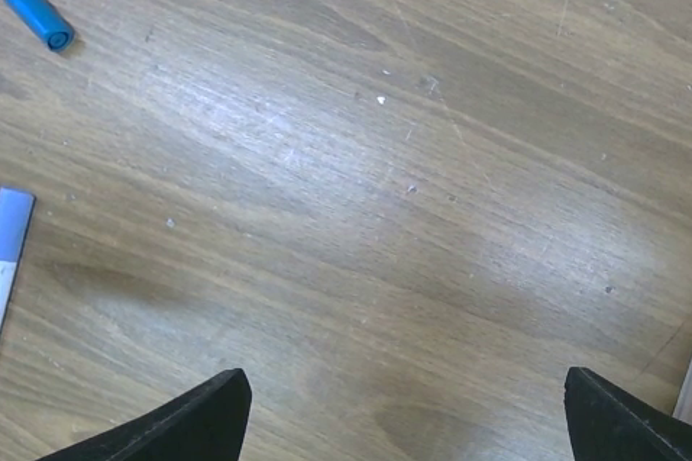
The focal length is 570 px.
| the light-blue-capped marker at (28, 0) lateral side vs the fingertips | left |
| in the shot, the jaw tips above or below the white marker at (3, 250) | below |
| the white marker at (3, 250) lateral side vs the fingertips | left |
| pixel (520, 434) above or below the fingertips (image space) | below |
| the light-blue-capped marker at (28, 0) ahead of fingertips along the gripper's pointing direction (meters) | 0.161 |
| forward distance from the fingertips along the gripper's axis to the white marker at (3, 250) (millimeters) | 92 |
